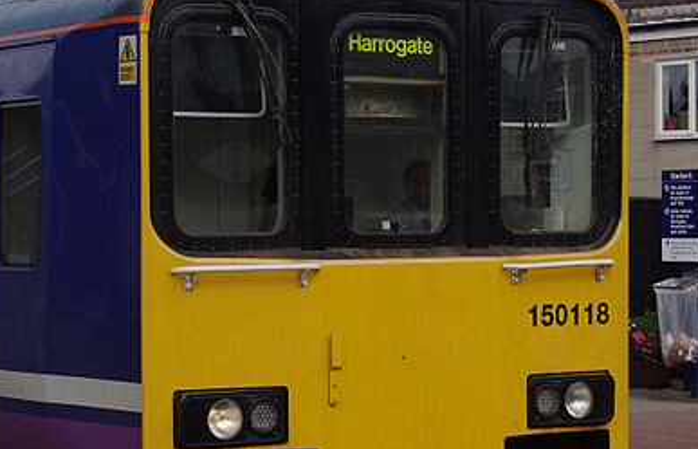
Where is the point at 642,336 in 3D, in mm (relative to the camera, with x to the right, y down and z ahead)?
(2912, 1111, 16864)

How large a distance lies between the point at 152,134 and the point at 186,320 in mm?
697

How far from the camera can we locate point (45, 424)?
6549mm

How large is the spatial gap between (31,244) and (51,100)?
600mm

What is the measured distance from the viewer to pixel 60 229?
6531mm

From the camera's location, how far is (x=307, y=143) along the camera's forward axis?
21.7 feet

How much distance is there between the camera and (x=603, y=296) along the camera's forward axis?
7.23 meters

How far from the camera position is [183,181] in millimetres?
6355

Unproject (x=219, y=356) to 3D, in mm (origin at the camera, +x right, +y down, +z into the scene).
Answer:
(-485, 491, 6280)

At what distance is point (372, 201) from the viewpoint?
6.78 metres

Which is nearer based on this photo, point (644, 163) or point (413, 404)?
point (413, 404)

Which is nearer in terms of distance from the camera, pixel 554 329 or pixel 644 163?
pixel 554 329

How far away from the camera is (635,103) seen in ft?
80.0

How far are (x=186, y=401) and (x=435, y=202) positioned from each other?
1.42 meters

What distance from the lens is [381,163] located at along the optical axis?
683 centimetres

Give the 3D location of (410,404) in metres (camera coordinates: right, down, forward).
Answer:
(0.24, 0.71, 6.65)

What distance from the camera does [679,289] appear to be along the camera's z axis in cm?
1580

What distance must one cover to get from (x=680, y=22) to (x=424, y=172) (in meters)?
17.7

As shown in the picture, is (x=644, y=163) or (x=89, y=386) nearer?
(x=89, y=386)

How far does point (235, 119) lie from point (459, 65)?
1.03 meters

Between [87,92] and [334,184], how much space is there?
1.03 m
